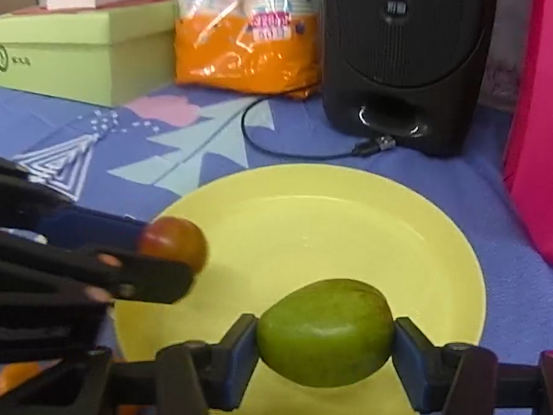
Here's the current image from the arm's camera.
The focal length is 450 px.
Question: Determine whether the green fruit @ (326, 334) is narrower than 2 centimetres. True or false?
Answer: False.

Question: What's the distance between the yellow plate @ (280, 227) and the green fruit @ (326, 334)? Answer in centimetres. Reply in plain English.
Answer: Between the yellow plate @ (280, 227) and the green fruit @ (326, 334), the distance is 14.9 centimetres.

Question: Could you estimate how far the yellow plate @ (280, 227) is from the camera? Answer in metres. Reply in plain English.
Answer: From where the picture was taken, the yellow plate @ (280, 227) is about 0.268 metres away.

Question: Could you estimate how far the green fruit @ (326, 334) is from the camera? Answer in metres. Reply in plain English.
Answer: The camera is separated from the green fruit @ (326, 334) by 0.124 metres.

